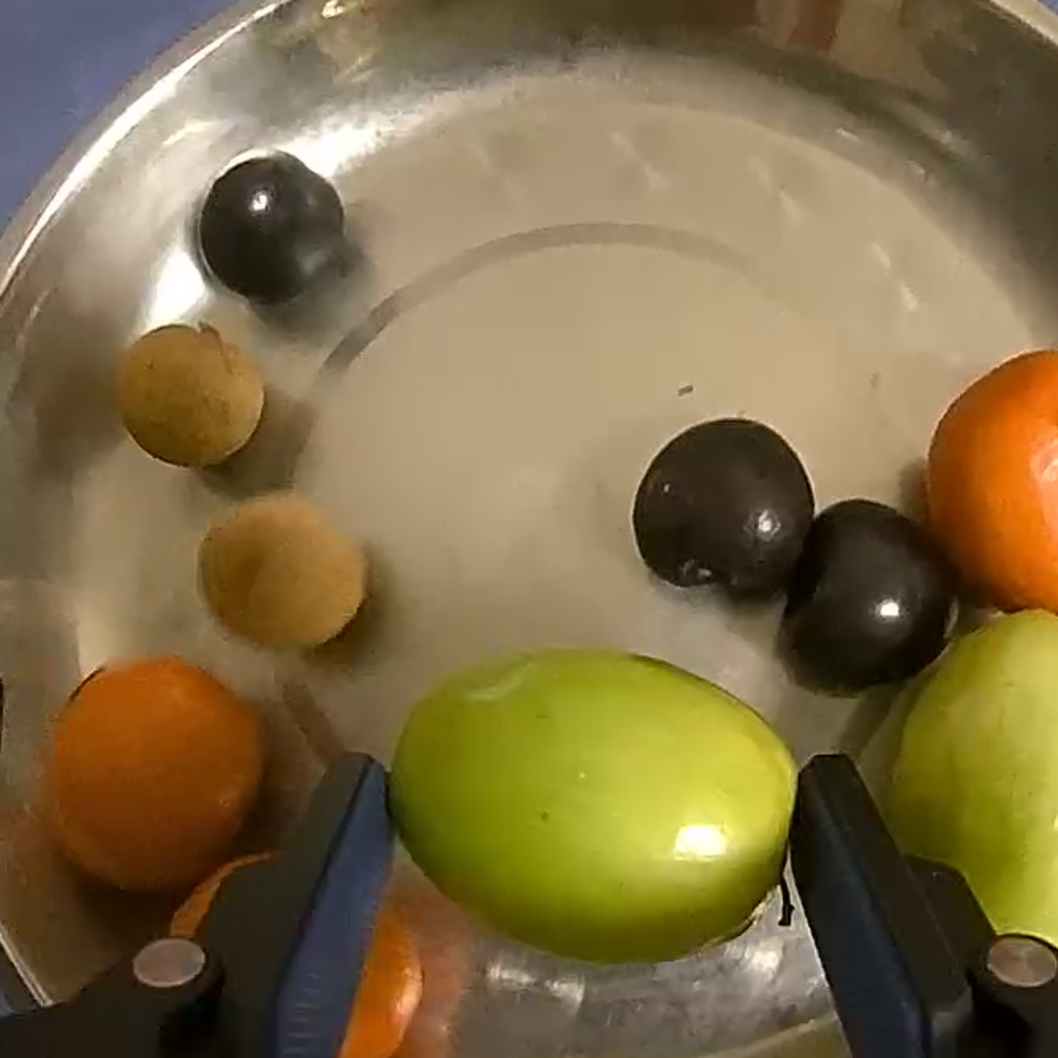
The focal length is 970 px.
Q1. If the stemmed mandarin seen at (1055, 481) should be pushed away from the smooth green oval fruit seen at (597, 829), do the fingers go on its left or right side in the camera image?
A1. left

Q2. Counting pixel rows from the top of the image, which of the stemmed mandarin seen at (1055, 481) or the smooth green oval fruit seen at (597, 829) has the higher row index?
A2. the smooth green oval fruit

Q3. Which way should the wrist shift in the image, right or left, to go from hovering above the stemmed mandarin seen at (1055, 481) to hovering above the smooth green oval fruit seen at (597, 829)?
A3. left

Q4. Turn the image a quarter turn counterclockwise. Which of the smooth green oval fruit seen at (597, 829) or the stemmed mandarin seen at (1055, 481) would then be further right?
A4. the smooth green oval fruit

